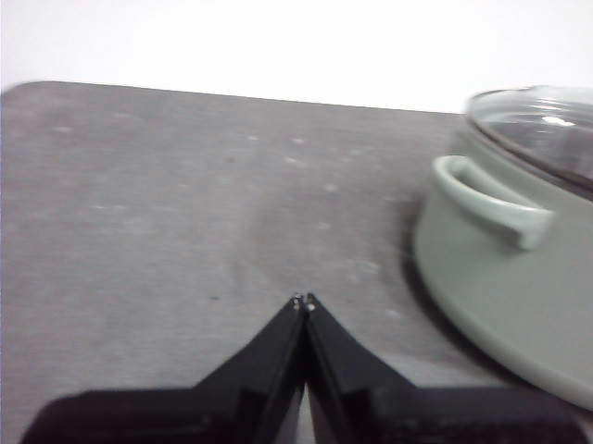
* **wrist image vertical delta from the gripper's centerline to the lid (mm; count up as positive):** 26
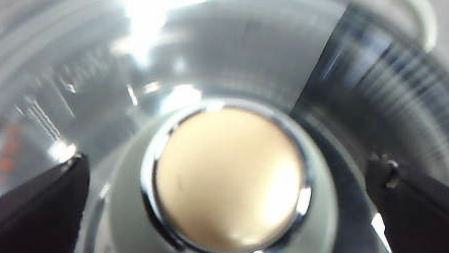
* **wrist image vertical delta from the gripper's centerline to the lid @ column 135, row 42 (mm; use signs: + is up):** 9
